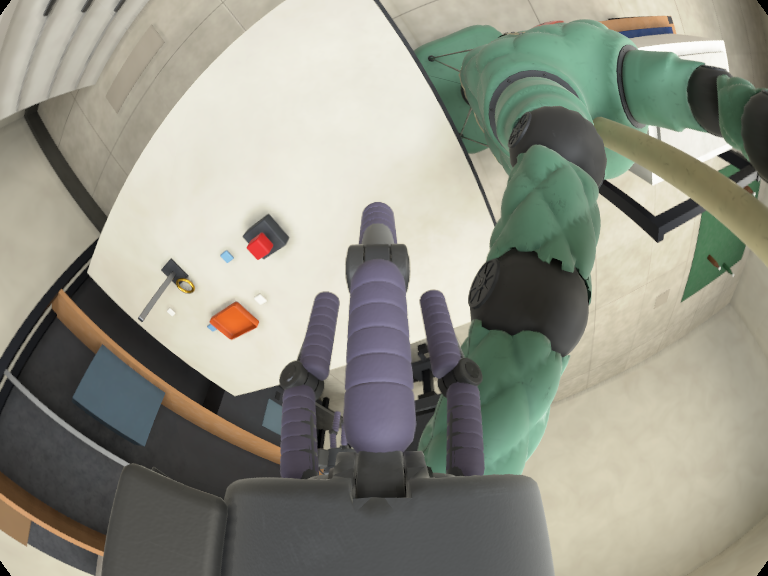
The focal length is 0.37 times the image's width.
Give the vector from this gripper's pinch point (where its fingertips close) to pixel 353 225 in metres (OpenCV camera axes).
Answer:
(-0.075, -0.158, 0.569)

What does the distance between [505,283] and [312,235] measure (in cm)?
61.3

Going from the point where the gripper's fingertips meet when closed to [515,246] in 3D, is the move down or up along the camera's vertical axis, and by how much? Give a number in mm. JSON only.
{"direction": "up", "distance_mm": 32}

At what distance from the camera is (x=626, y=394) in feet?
8.254

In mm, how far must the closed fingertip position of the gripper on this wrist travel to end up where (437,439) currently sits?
123

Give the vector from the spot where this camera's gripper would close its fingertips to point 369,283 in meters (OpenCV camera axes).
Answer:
(-0.001, -0.002, -0.069)

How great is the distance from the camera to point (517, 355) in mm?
173

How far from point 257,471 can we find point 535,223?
93.73 inches

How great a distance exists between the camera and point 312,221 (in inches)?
27.28

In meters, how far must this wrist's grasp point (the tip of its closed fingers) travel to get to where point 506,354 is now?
0.103

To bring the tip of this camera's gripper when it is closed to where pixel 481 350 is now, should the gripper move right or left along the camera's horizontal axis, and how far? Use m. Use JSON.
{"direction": "right", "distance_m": 0.070}

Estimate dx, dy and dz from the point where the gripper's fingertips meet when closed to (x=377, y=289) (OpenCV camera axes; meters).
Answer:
(0.001, 0.000, -0.070)

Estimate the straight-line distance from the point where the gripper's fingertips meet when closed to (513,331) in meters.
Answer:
0.108

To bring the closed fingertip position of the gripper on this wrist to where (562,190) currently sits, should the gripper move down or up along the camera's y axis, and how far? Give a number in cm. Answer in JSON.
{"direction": "up", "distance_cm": 8.0}

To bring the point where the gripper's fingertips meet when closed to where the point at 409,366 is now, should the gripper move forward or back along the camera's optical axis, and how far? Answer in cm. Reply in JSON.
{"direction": "back", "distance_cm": 7.8}

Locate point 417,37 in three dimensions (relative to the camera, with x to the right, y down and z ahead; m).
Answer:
(0.144, -1.079, 0.881)

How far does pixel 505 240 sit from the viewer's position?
0.701 feet

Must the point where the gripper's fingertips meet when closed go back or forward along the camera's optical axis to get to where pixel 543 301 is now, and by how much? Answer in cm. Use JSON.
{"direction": "forward", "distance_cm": 3.8}

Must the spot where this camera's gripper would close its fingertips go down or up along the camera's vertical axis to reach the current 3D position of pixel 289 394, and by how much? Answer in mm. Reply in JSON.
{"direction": "down", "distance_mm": 42}

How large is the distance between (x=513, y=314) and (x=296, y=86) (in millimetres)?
596
